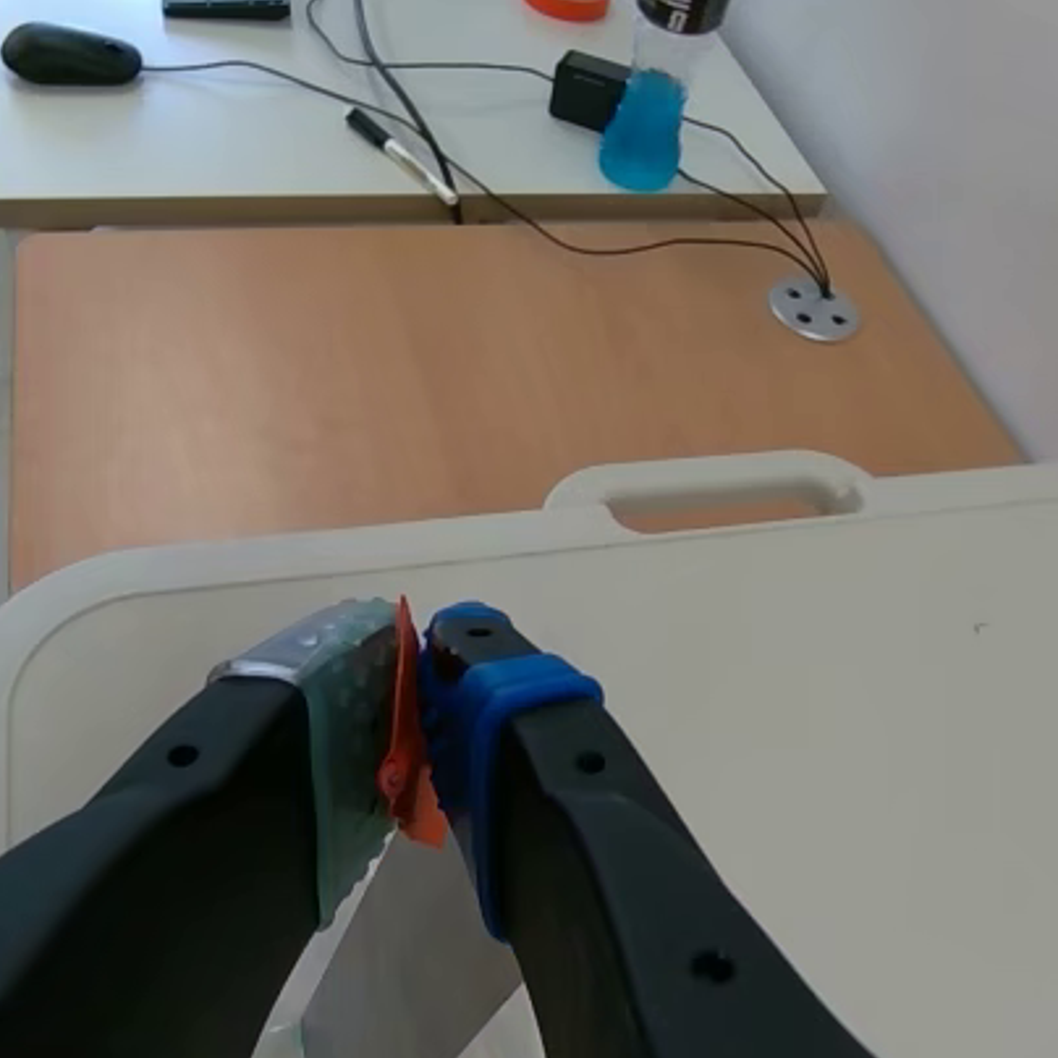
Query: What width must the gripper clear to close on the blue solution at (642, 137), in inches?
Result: My estimate is 2.3 in.
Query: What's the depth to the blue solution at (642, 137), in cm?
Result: The camera is 83.8 cm from the blue solution at (642, 137).
